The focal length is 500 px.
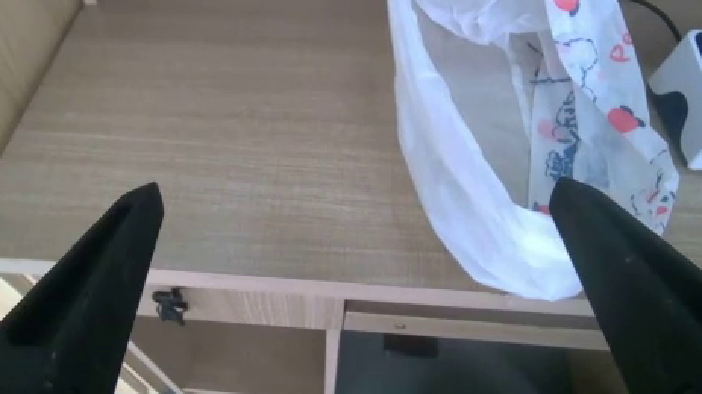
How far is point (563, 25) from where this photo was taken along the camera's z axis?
469 millimetres

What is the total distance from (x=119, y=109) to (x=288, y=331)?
0.60 m

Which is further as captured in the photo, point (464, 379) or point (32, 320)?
point (464, 379)

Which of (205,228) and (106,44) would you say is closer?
(205,228)

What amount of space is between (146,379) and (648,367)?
3.010 feet

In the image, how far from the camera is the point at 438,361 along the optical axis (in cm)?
106.0

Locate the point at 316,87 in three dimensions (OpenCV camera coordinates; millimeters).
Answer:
(-36, -105, 495)

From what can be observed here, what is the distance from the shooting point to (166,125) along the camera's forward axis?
454 millimetres

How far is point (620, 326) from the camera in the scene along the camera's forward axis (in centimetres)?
10.4

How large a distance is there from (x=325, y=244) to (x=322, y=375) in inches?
23.31

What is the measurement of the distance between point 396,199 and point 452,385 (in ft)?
2.43

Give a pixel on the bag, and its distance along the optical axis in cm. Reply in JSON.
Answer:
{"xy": [513, 105], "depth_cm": 49.3}

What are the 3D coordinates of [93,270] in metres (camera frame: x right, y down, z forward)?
(-0.049, 0.014, 0.091)

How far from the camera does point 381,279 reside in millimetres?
379

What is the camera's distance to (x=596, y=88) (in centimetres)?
45.7

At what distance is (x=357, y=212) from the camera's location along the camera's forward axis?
0.41 metres

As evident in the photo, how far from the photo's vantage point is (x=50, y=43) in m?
0.50

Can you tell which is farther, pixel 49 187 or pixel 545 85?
pixel 545 85
